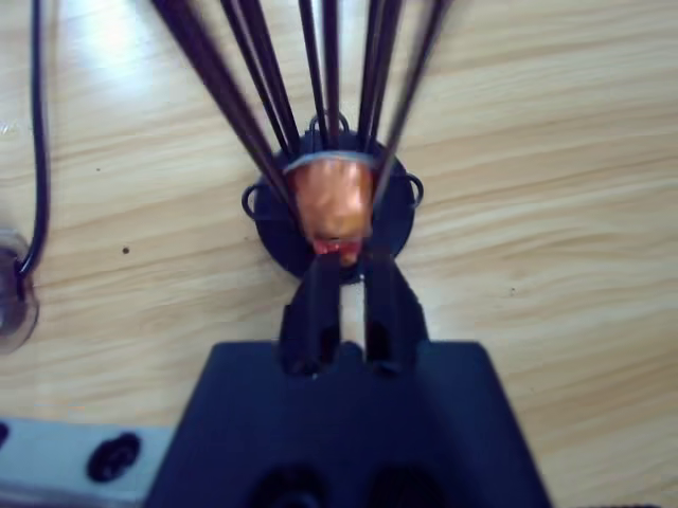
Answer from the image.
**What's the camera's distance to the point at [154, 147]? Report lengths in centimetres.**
Approximately 22.5 cm.

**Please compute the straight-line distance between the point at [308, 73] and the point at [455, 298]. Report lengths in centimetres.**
Roughly 19.5 cm in a straight line.

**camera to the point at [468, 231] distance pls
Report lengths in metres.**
0.223 m or so.

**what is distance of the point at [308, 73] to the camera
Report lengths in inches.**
That's 9.1 in.

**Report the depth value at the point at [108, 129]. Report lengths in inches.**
Roughly 8.9 in.

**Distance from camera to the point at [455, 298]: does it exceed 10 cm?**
Yes

